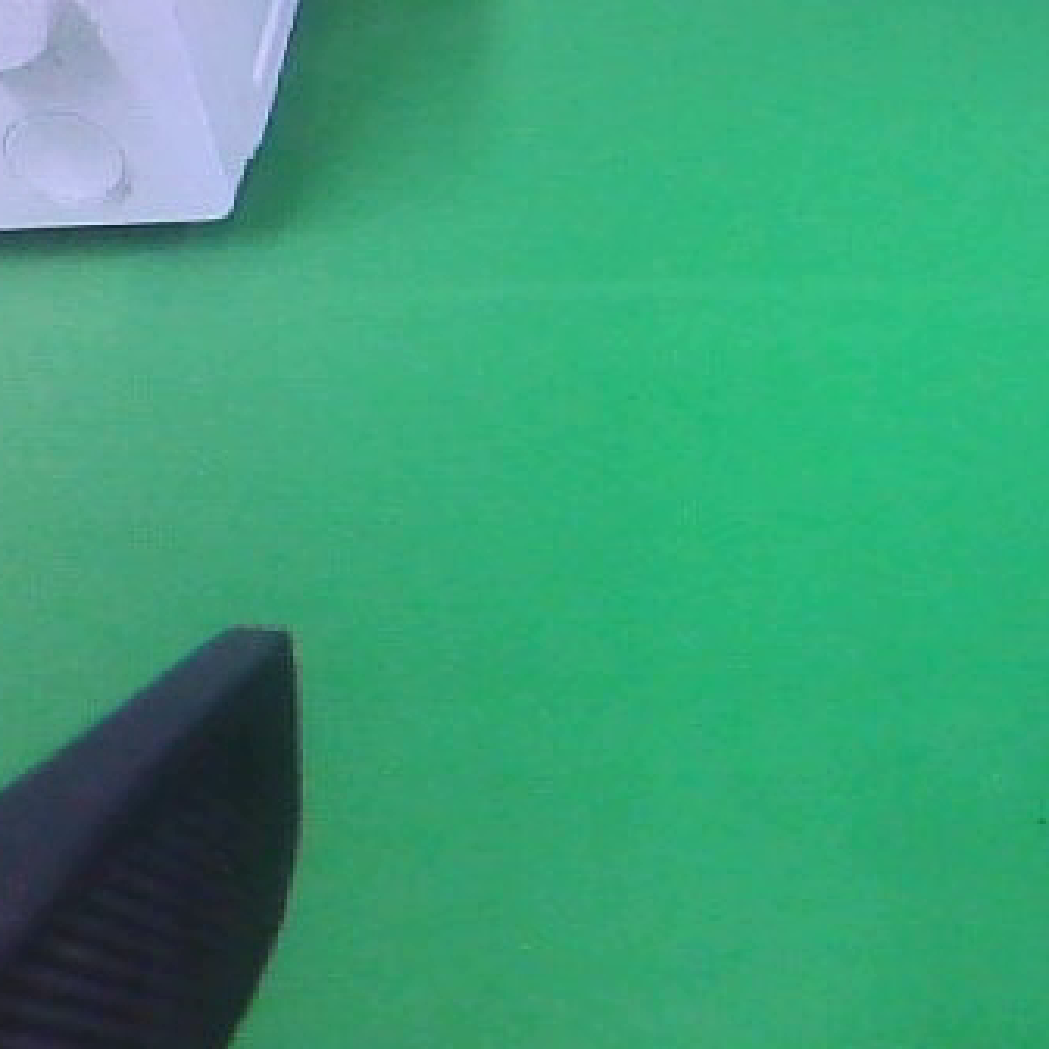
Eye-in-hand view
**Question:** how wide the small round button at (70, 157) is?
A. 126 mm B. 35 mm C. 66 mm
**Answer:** B

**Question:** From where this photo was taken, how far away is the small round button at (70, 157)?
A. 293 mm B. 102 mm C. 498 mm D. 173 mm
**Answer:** C

